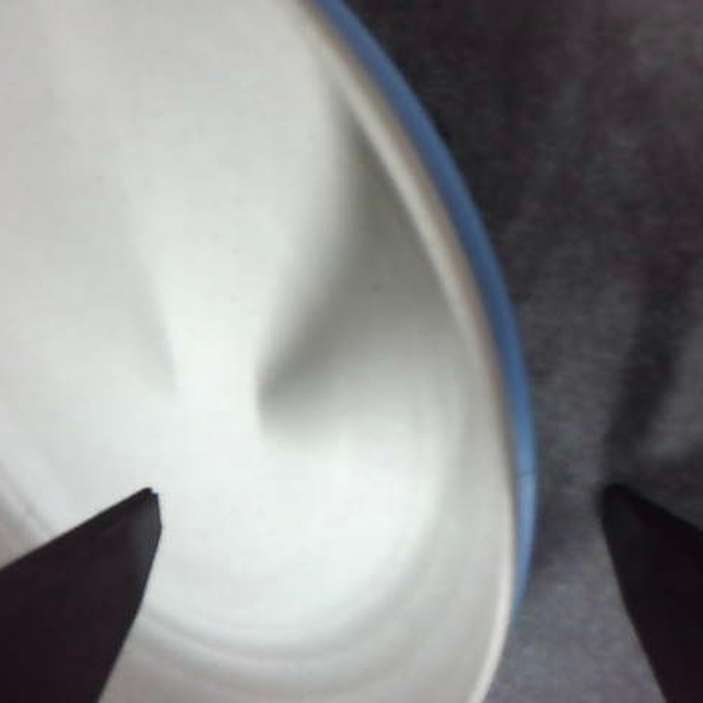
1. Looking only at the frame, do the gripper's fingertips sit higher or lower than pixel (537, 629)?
higher
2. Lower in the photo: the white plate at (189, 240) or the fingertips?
the fingertips
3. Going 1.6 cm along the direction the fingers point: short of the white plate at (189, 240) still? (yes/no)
yes
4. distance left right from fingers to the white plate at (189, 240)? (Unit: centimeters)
left 4.3
